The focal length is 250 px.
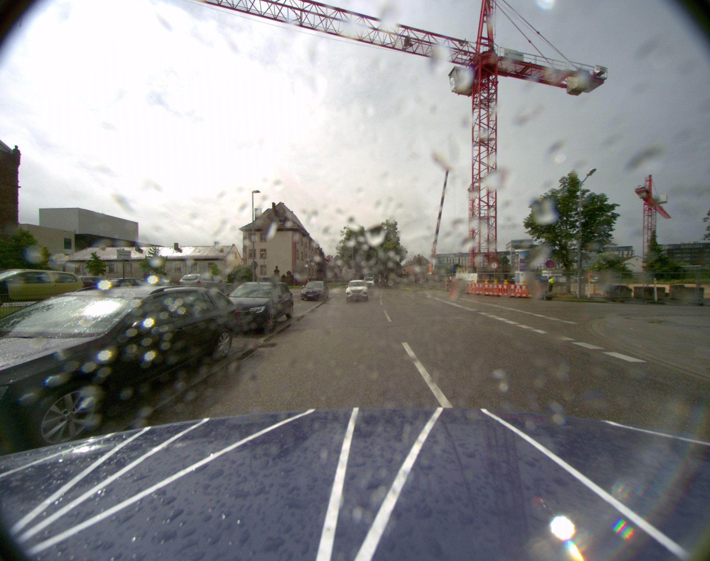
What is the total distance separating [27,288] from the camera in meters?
9.27

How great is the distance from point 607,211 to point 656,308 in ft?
25.0

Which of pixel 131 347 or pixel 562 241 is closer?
pixel 131 347

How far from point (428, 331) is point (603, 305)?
1541 centimetres

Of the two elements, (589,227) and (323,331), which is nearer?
(323,331)

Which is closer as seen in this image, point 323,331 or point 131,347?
point 131,347

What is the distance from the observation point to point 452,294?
23.5 metres

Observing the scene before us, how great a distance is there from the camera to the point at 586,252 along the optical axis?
62.8 ft

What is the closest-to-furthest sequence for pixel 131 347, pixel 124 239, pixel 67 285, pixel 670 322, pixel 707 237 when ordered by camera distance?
1. pixel 131 347
2. pixel 670 322
3. pixel 67 285
4. pixel 707 237
5. pixel 124 239

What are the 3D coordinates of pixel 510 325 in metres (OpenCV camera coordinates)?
(4.93, 1.35, 7.95)

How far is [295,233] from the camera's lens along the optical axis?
1986 inches

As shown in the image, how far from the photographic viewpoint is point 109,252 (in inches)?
2156

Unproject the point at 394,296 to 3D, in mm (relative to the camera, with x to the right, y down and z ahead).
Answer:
(3378, 1150, 22350)

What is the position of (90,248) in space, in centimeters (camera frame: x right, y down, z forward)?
(-5983, -785, 5616)

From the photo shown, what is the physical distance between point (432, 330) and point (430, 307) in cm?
613

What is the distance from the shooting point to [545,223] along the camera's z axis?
730 inches

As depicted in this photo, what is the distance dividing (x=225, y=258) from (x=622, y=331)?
5603cm

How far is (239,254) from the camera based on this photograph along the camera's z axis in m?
56.2

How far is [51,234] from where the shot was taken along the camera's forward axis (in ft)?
188

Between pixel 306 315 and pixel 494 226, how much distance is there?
26.2 meters

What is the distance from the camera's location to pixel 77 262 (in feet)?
175

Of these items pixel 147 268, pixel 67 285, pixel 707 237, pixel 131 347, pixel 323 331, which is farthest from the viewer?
pixel 147 268

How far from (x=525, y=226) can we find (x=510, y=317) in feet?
47.0
